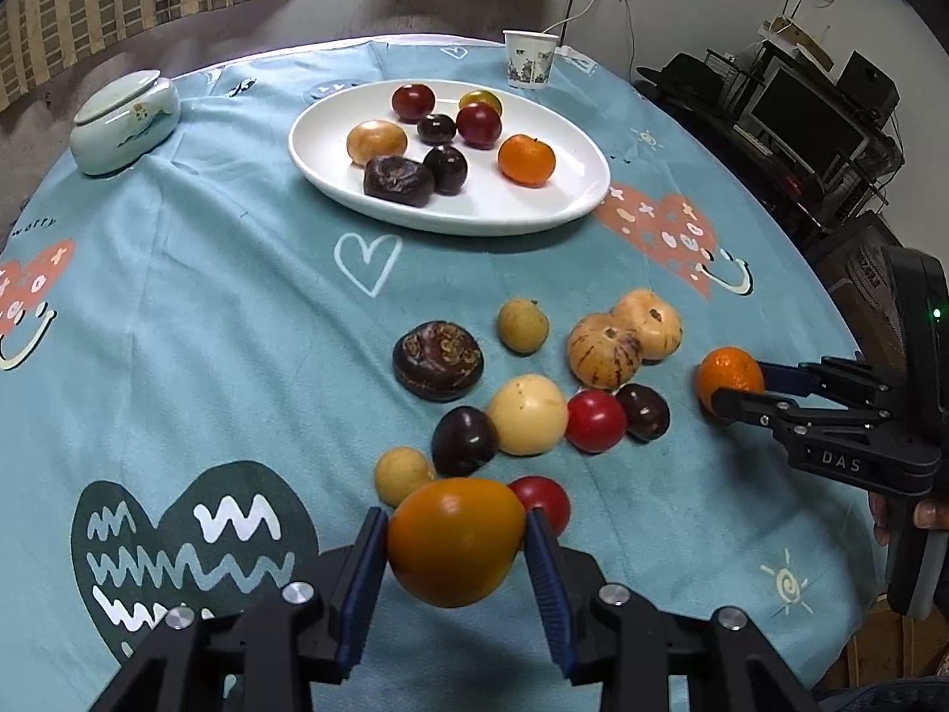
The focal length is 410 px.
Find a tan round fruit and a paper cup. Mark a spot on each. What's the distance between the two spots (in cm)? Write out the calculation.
Tan round fruit: at (522, 325), depth ~ 20.4 cm
Paper cup: at (529, 71), depth ~ 37.5 cm
Gap in the image plane ~ 39.2 cm
Depth gap = 37.5 - 20.4 = 17.1 cm
Straight-line distance = sqrt(gap in the image plane**2 + depth gap**2) = sqrt(39.2**2 + 17.1**2) = 42.8 cm
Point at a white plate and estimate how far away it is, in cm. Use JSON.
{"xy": [489, 205], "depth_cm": 26.2}
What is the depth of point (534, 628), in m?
0.16
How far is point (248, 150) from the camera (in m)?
0.27
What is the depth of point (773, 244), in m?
0.33
